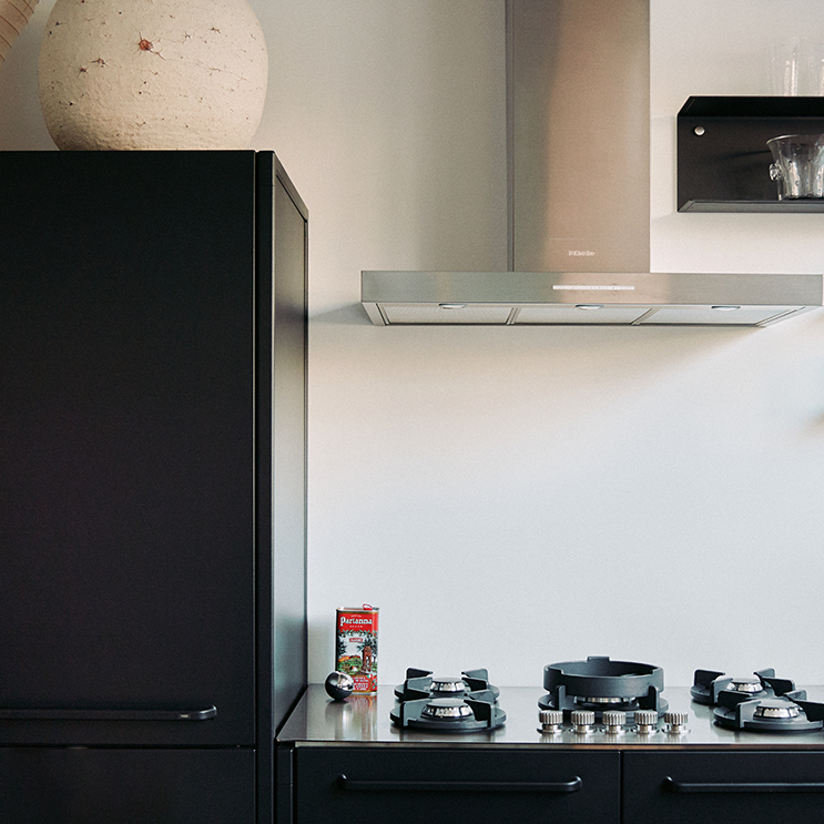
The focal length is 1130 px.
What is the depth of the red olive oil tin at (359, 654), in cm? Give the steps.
Edge pixels: (357, 607), (356, 693)
Actual span ≈ 18.9 cm
Apparent span = √((357 - 356)² + (693 - 607)²) = 86 px
Distance from the camera = focal length × actual span / apparent span = 1130 × 18.9 / 86 = 248.3 cm
